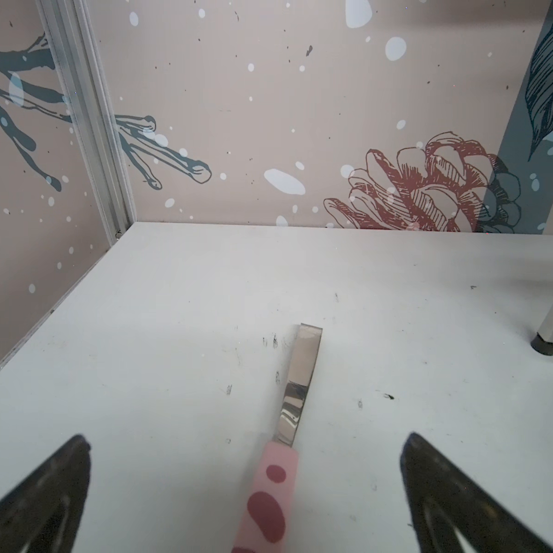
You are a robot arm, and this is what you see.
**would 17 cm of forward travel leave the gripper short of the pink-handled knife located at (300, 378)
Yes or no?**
No

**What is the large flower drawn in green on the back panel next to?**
The large flower on the back panel is drawn mainly in red, not green, and it is next to a blue area on the right.

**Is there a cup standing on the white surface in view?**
No, there is no cup in view on the white surface.

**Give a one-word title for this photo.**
Utensil

